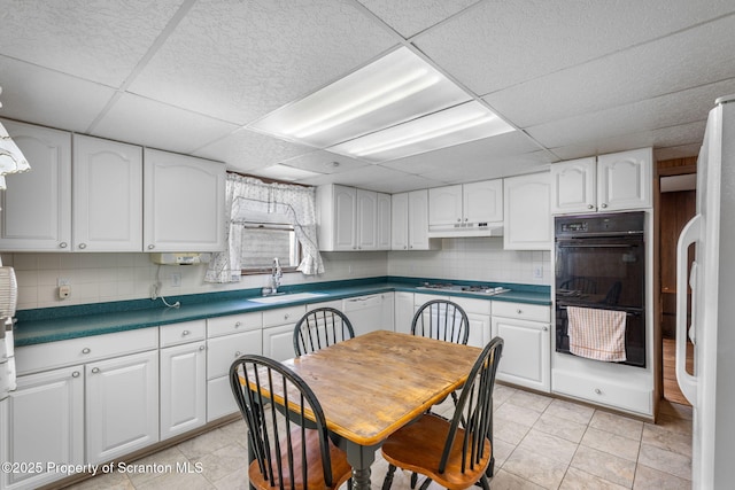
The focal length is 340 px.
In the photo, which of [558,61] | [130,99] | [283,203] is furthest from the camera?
[283,203]

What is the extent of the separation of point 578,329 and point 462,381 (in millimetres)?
1752

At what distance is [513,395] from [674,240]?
372cm

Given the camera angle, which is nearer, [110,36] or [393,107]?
[110,36]

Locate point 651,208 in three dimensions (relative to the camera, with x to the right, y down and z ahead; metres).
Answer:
(2.15, -0.28, 2.59)

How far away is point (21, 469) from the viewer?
6.05 ft

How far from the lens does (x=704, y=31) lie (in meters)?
1.23

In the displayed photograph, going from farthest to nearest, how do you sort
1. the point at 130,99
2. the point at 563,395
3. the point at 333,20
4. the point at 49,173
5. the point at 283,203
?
the point at 283,203
the point at 563,395
the point at 49,173
the point at 130,99
the point at 333,20

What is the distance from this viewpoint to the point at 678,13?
3.74ft

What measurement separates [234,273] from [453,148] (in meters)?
2.29

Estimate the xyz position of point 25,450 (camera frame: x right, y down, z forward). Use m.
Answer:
(-1.86, 1.12, 1.86)

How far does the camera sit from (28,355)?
185 cm

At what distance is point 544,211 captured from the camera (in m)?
3.29

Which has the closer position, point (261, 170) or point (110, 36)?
point (110, 36)

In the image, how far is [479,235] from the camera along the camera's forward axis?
12.2 feet

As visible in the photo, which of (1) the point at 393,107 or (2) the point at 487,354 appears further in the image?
(1) the point at 393,107

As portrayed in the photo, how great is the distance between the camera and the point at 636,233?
2633 mm

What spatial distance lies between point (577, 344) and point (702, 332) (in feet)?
6.09

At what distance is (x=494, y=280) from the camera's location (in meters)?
4.02

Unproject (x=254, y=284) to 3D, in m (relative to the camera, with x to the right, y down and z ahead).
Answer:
(-1.17, 0.40, 3.53)

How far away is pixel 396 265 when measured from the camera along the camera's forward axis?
16.5ft

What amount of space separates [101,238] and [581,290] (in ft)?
12.0

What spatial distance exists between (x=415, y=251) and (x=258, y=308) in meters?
2.54
